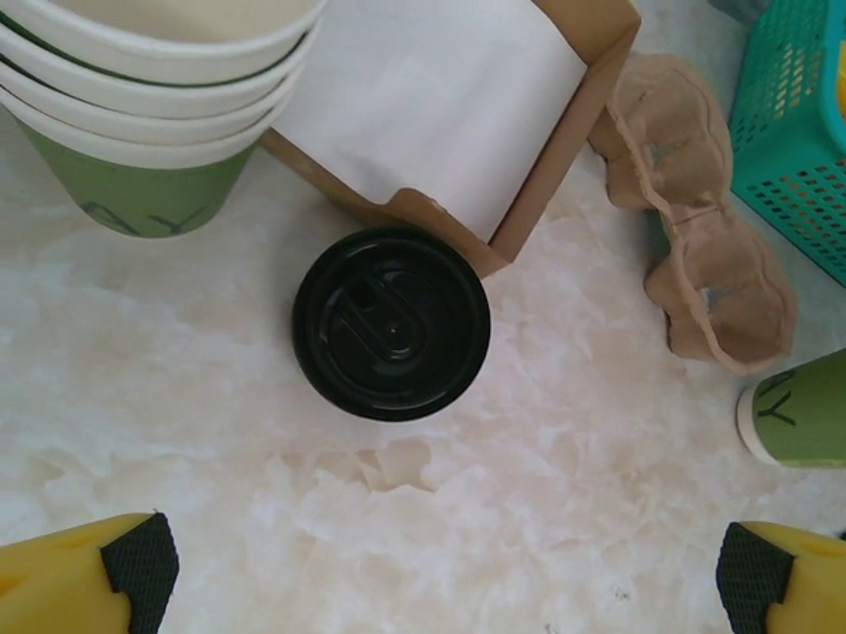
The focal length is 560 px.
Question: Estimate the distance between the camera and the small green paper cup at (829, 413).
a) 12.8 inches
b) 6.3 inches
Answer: a) 12.8 inches

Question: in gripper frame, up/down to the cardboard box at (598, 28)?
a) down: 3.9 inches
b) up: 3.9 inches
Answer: b) up: 3.9 inches

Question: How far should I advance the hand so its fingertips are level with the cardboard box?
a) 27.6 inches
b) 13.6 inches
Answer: b) 13.6 inches

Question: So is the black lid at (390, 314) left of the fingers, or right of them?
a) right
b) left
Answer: b) left

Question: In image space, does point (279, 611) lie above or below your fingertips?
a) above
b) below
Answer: b) below

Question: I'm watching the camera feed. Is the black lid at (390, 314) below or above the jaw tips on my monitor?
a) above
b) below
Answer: a) above

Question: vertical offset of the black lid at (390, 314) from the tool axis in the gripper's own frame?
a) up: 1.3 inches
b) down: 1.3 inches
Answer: b) down: 1.3 inches

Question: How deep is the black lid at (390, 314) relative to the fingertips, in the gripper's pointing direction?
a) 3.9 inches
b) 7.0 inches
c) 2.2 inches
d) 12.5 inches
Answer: b) 7.0 inches

